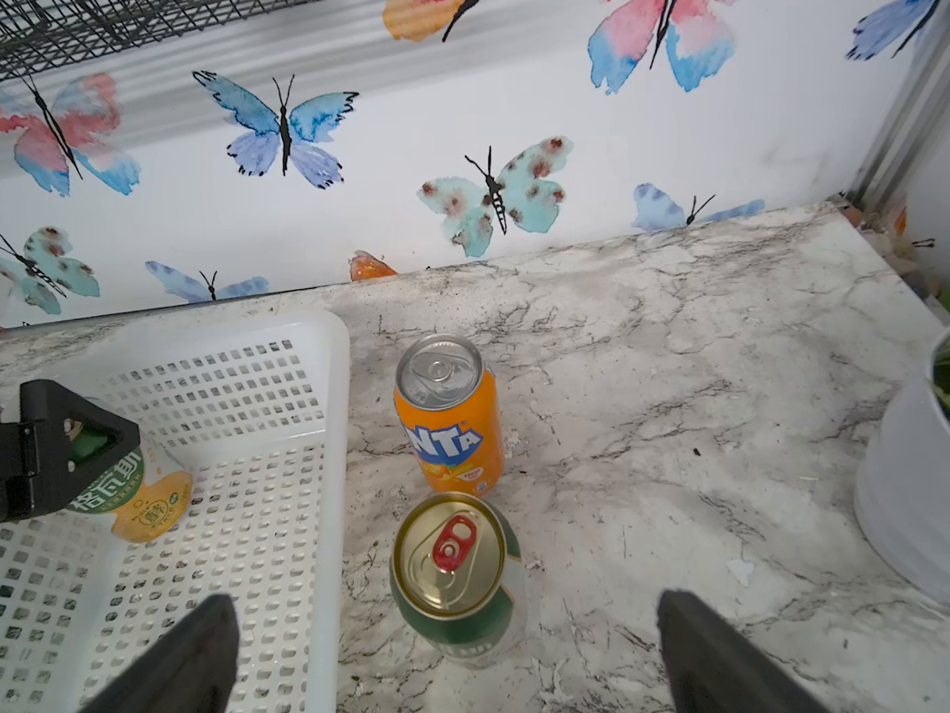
Work out how far left or right the basket located at (26, 608) is from the claw. Use a full sentence. I need to move sideways to line up with the basket located at (26, 608), and the move is 274 millimeters left.
Relative to the gripper, how far over to the left or right is the can located at (458, 574)? Use a full sentence. Taken left-right from the claw, the can located at (458, 574) is located 9 millimeters right.
